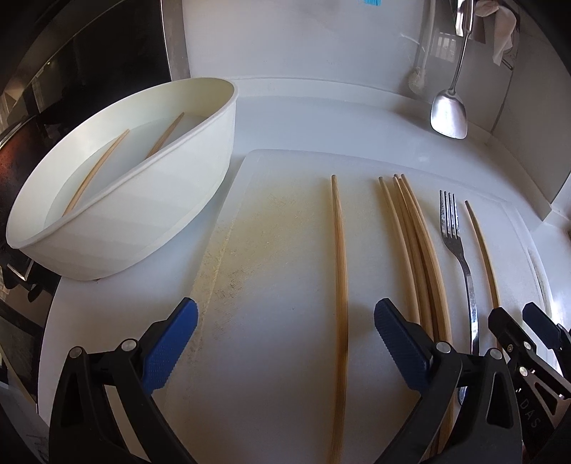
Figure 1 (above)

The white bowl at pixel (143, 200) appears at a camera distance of 103 millimeters.
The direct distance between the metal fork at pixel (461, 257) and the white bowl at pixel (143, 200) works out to 226 millimeters.
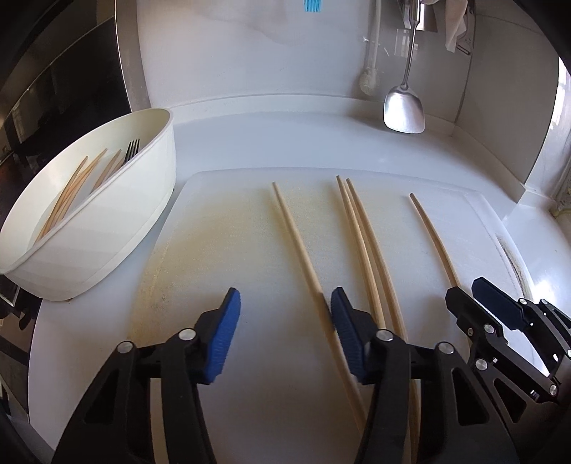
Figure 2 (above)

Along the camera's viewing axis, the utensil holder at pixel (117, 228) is 130 millimeters out.
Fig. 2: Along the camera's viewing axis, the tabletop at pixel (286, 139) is 295 millimeters out.
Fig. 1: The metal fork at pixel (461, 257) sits 135 millimeters from the camera.
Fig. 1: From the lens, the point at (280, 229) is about 152 millimeters away.
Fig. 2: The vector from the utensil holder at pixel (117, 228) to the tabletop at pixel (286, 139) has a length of 249 millimeters.
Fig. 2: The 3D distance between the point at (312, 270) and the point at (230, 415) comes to 104 millimeters.
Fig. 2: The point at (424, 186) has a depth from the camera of 216 millimeters.
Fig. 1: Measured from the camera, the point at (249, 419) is 81 millimeters away.
